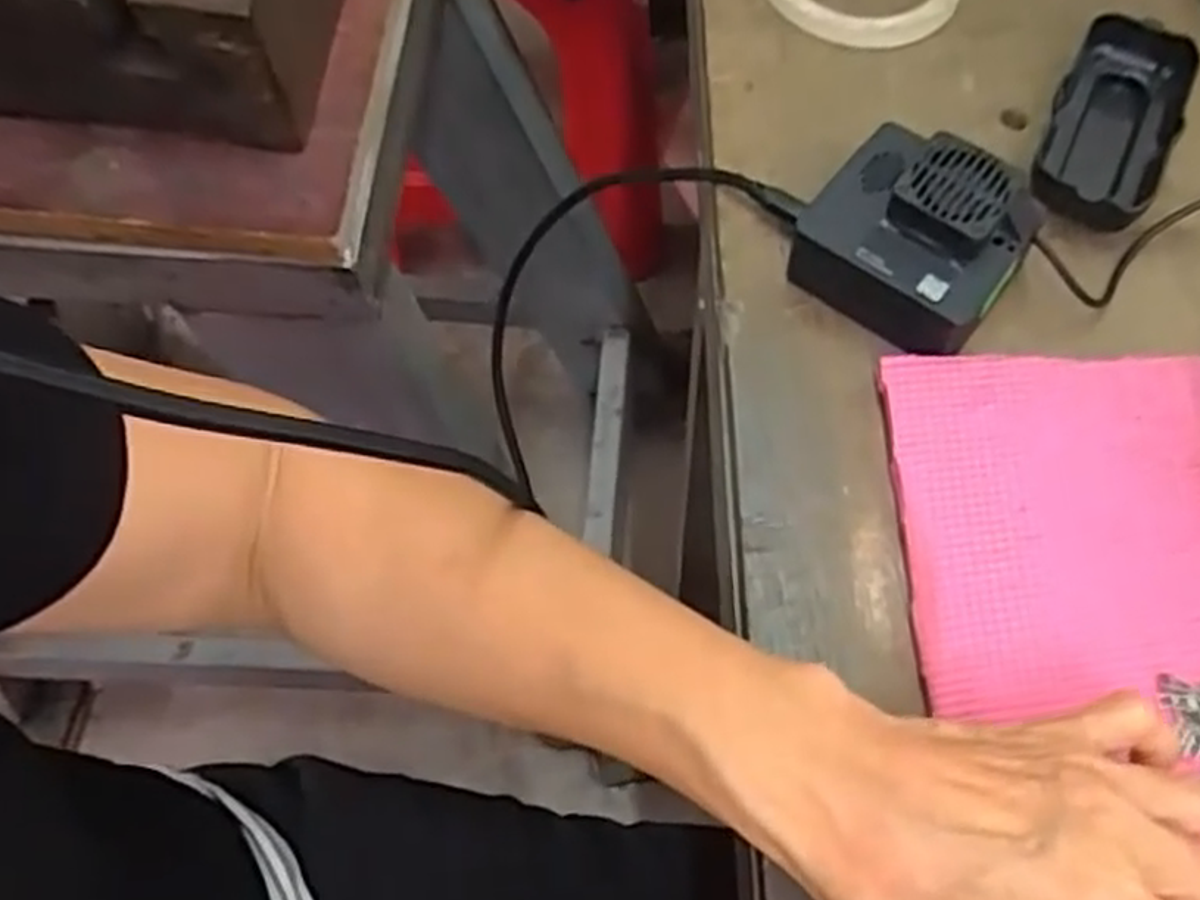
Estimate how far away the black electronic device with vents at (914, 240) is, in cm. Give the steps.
Opposite edges: (973, 143), (860, 327)
True size ≈ 8.5 cm
Size in the image = √((973 − 860)² + (327 − 143)²) = 216 px
Focal length ≈ 1050 px
Distance from the camera = focal length × true size / size in the image = 1050 × 8.5 / 216 = 41.3 cm
